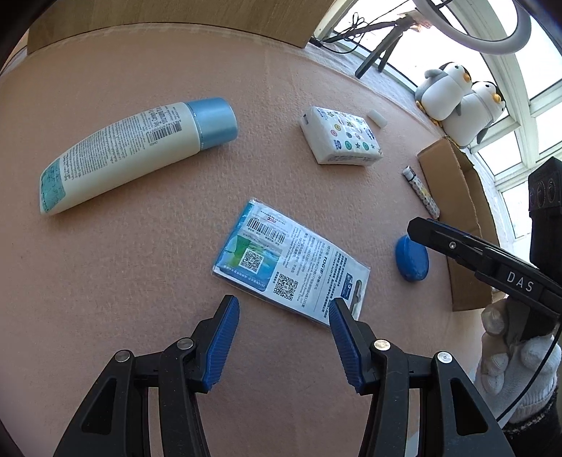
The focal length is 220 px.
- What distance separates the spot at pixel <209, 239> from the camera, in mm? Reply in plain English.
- Seen from the camera, the spot at pixel <209, 239> lies at a depth of 137 millimetres.
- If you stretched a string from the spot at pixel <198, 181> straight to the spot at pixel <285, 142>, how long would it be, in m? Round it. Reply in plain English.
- The Euclidean distance from the spot at pixel <198, 181> to the spot at pixel <285, 142> measures 0.09 metres.
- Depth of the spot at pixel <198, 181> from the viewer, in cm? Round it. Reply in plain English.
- The spot at pixel <198, 181> lies at roughly 15 centimetres from the camera.
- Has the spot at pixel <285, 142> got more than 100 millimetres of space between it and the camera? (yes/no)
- Yes
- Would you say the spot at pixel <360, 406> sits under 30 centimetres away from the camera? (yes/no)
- Yes
